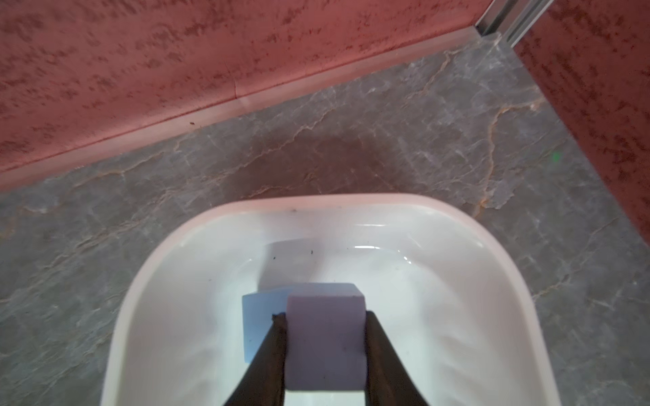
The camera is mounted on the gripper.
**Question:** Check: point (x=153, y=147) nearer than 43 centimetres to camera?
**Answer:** yes

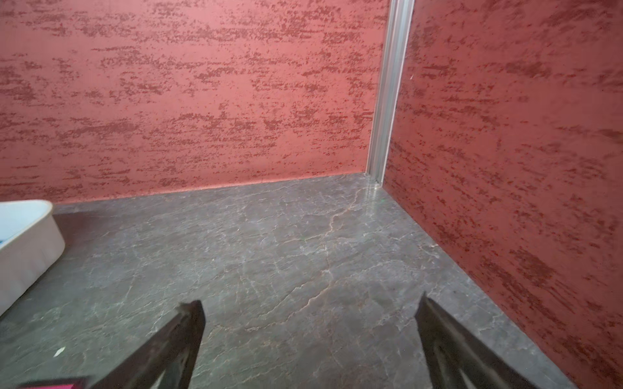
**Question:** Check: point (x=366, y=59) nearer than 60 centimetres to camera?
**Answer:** yes

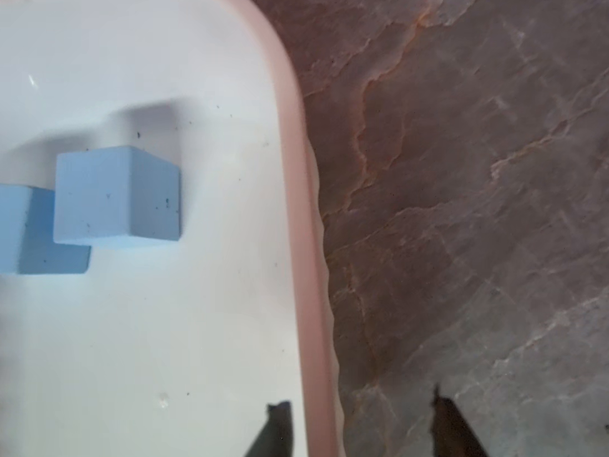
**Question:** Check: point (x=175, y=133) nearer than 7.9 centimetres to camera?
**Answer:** no

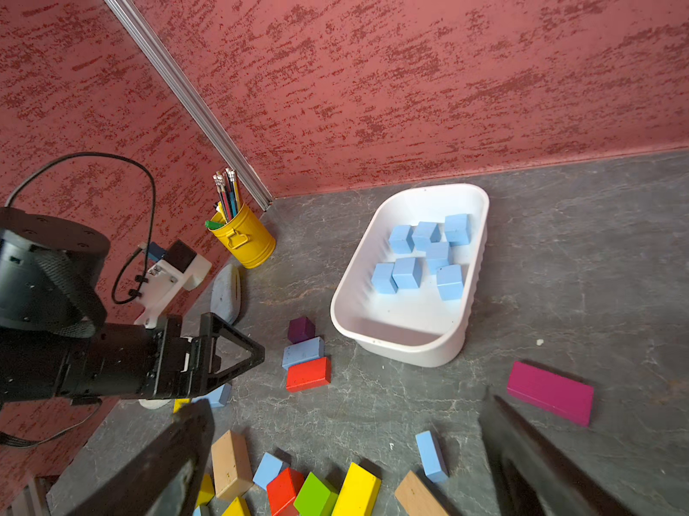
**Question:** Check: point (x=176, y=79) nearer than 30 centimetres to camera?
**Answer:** no

